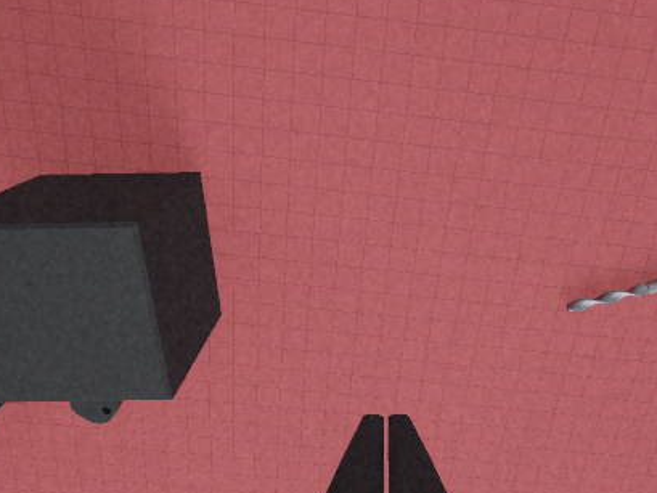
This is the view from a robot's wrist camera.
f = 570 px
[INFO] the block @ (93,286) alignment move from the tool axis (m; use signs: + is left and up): 0.085, 0.024
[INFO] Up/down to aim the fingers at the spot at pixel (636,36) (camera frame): up
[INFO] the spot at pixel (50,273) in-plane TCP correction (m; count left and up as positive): 0.097, 0.028
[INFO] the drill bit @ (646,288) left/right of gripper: right
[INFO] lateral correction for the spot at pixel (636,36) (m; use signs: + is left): -0.088
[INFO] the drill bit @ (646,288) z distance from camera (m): 0.230
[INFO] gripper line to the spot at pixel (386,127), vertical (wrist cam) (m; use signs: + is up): 0.061
